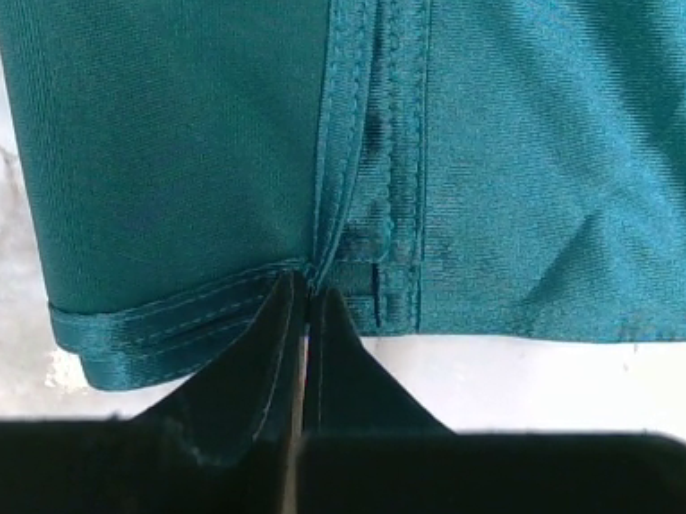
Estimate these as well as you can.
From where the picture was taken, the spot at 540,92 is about 14 cm away.
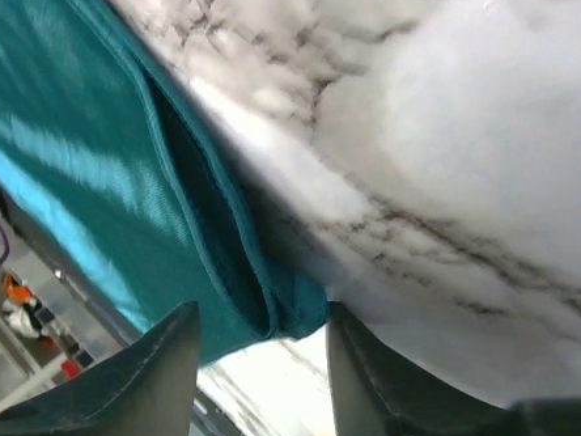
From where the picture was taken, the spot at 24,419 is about 7 cm away.
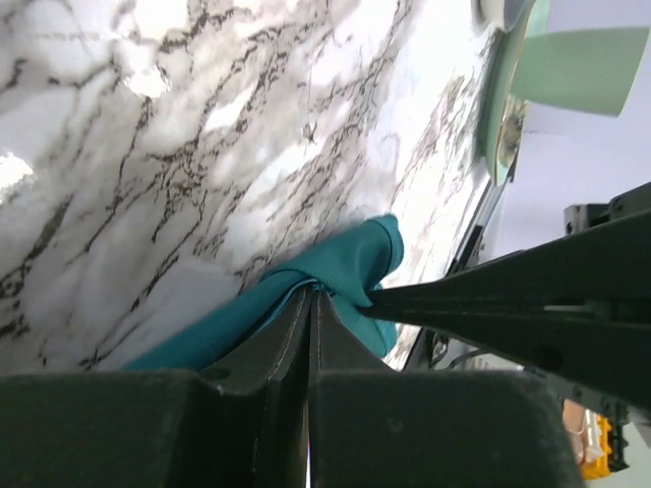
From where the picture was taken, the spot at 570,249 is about 11 cm away.
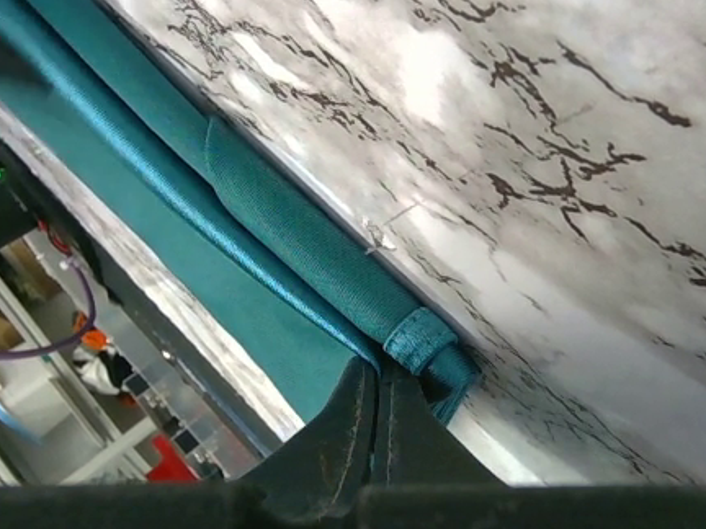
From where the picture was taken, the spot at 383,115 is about 10 cm away.
